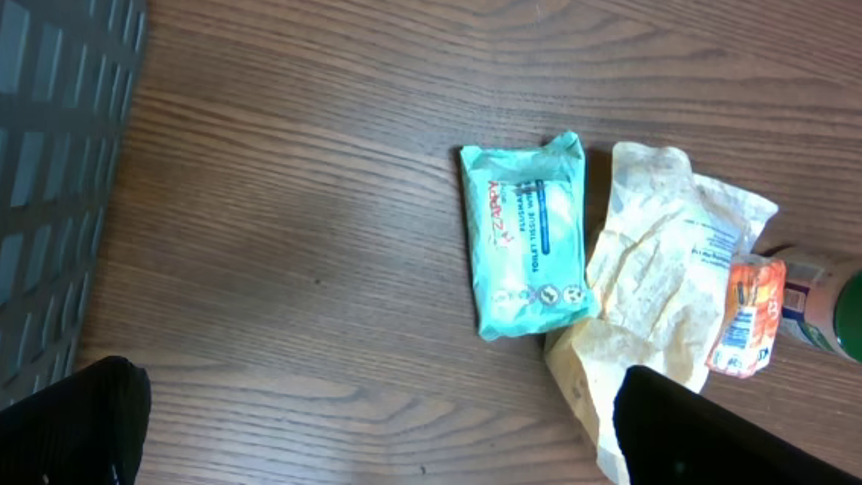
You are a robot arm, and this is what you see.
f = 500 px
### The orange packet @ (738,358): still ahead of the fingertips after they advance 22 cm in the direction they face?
No

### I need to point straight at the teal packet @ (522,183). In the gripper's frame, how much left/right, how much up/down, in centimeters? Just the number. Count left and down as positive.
-8.9, 4.6

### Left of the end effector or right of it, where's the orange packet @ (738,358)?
right

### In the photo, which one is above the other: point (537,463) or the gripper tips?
The gripper tips

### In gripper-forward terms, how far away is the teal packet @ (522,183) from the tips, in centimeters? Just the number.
21.2

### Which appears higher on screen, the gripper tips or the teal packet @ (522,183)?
The teal packet @ (522,183)

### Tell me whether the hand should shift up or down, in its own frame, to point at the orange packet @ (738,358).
down

